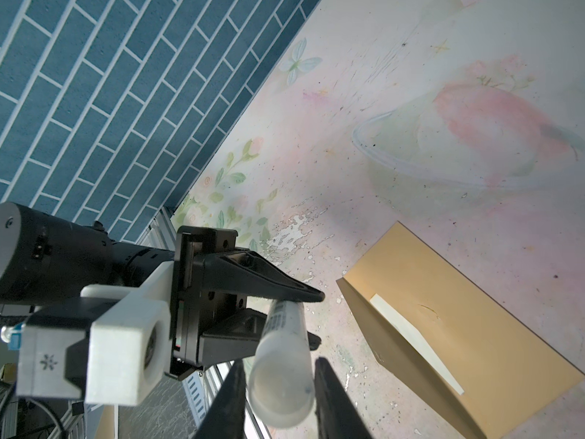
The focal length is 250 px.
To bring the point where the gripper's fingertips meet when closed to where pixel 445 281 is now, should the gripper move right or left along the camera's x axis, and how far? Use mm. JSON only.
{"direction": "right", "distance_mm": 197}

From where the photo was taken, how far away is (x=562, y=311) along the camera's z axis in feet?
0.875

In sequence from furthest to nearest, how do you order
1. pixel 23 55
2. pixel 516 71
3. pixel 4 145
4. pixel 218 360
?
pixel 4 145 → pixel 23 55 → pixel 516 71 → pixel 218 360

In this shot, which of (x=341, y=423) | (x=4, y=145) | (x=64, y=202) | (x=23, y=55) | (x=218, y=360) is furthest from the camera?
(x=64, y=202)

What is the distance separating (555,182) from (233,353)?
1.261ft

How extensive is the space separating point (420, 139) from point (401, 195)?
86 mm

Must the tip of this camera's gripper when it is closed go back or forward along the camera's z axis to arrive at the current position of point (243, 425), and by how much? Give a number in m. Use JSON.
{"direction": "back", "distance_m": 0.018}

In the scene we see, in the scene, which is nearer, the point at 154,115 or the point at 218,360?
the point at 218,360

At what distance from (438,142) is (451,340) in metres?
0.251

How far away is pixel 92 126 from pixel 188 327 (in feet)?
1.841

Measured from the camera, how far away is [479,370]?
0.280m

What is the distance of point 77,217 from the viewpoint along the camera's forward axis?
580mm

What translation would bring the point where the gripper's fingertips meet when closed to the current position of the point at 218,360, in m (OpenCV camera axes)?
(-0.041, 0.032, 0.062)

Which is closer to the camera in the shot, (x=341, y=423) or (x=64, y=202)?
(x=341, y=423)

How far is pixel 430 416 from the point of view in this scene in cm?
28.8

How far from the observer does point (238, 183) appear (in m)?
0.565

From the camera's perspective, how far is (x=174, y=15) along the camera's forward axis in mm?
495

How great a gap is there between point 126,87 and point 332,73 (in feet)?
1.408

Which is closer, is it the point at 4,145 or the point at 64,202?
the point at 4,145

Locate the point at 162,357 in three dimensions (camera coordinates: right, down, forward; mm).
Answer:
(-58, 58, 104)

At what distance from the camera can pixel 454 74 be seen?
39.6cm

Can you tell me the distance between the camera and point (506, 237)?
1.005ft

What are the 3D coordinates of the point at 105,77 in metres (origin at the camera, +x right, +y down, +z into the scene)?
(-0.372, -0.264, 0.477)

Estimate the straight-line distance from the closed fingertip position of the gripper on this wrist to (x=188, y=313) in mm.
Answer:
86

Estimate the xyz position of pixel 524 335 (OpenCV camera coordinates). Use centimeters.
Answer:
(24.3, 11.5, 27.3)

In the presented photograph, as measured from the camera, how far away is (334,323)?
14.59 inches

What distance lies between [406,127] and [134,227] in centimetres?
71.8
